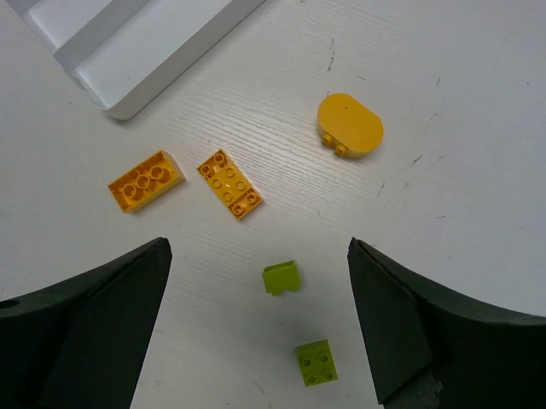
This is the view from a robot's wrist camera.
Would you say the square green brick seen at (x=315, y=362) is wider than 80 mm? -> no
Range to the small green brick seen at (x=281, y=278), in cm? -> approx. 29.8 cm
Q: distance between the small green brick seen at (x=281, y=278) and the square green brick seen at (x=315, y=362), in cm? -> approx. 8.7 cm
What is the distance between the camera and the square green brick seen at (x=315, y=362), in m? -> approx. 0.307 m
